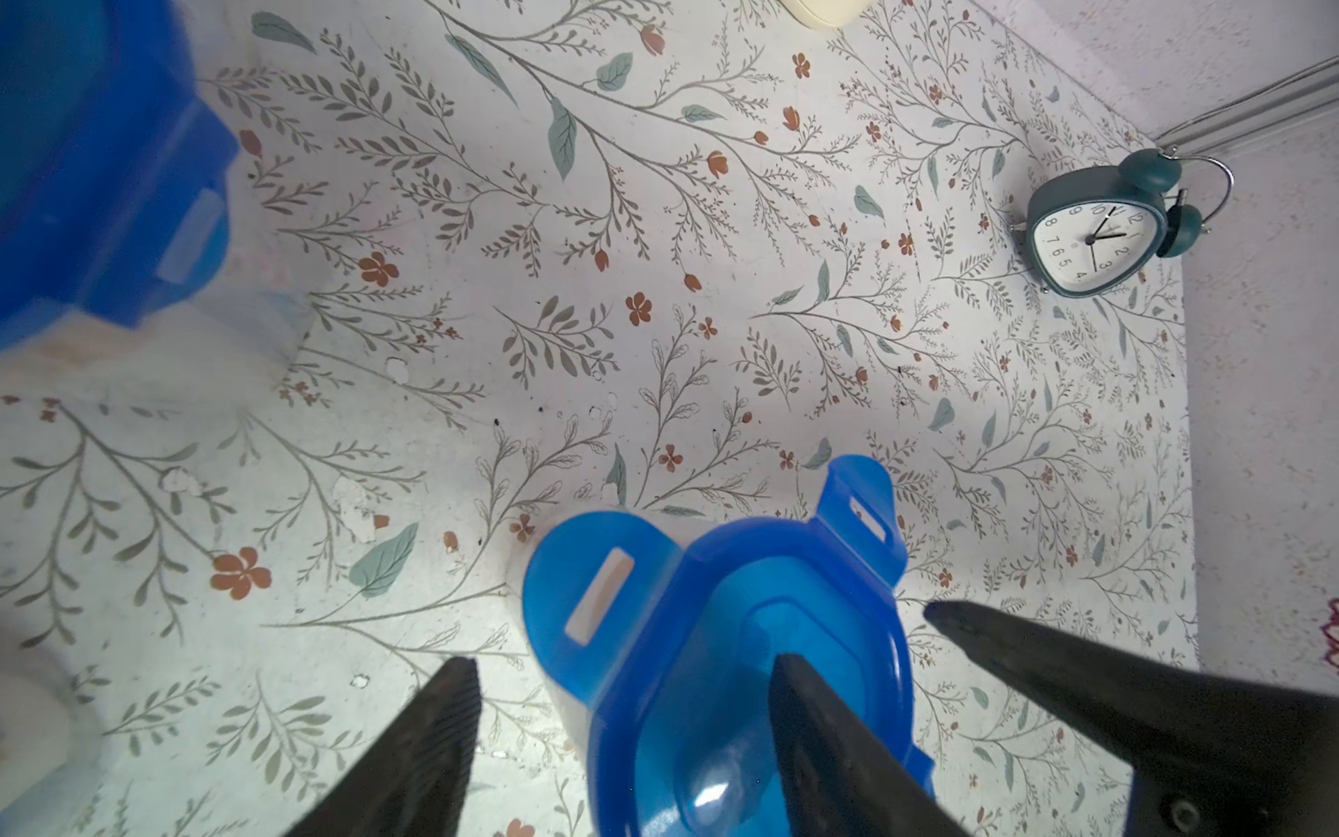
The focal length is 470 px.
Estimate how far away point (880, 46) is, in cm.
34.0
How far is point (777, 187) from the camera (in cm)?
29.4
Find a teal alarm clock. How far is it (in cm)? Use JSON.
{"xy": [1099, 224], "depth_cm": 36.6}
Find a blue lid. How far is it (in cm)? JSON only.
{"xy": [118, 152], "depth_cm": 6.7}
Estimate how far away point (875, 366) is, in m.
0.319
